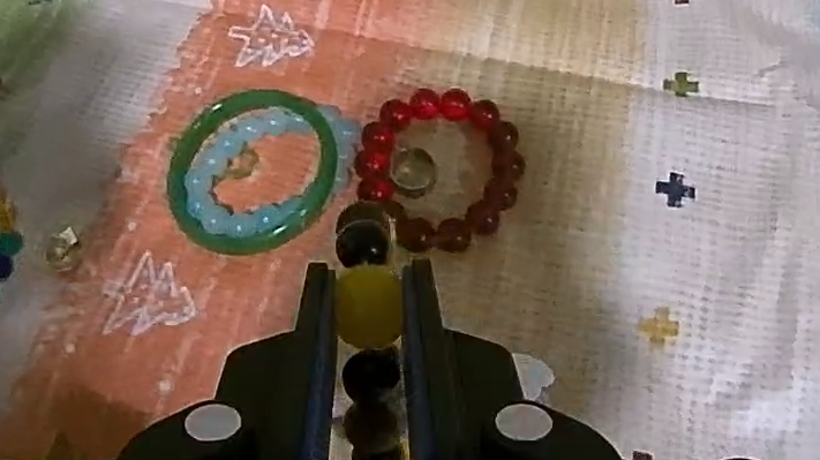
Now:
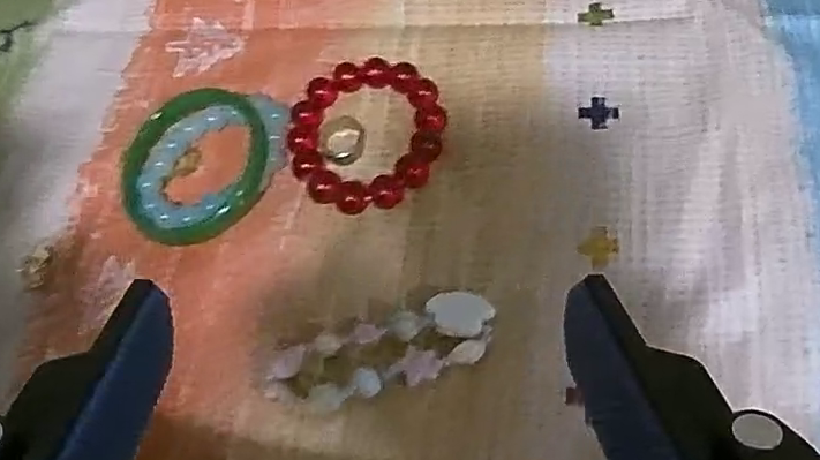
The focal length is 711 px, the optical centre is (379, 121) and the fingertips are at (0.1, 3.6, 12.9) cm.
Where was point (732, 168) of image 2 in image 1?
[795, 271]
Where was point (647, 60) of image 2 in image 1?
[727, 144]
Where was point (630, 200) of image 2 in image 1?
[695, 285]
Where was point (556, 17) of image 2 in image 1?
[643, 80]
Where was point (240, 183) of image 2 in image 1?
[303, 200]
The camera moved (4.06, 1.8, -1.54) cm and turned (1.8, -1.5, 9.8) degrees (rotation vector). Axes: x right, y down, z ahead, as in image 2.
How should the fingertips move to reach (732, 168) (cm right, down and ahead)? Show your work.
Match in image 1: (795, 271)
Lens distortion: too large to triangulate
Estimated depth ≈ 24.7 cm
Right of the camera ≈ 13.5 cm
Down from the camera ≈ 1.8 cm
Offset = (right, down, depth) - fingertips = (13.5, 1.8, 24.7) - (0.1, 3.6, 12.9) = (13.4, -1.8, 11.8) cm
Is that point where the fingertips would close? no
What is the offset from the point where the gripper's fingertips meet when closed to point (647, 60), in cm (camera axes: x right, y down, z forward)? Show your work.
Match in image 1: (727, 144)
Lens distortion: too large to triangulate
Estimated depth ≈ 28.7 cm
Right of the camera ≈ 11.4 cm
Down from the camera ≈ -2.6 cm
Offset = (right, down, depth) - fingertips = (11.4, -2.6, 28.7) - (0.1, 3.6, 12.9) = (11.3, -6.2, 15.8) cm
Is that point where the fingertips would close? no
